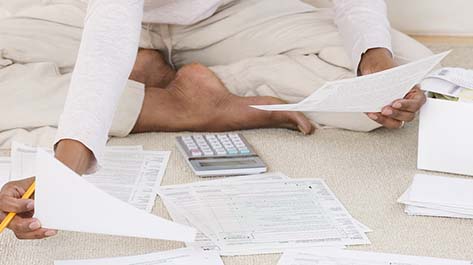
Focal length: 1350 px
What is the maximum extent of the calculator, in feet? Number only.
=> 0.5
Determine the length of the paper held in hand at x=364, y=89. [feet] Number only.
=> 0.9
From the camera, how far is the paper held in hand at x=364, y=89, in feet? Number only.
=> 6.3
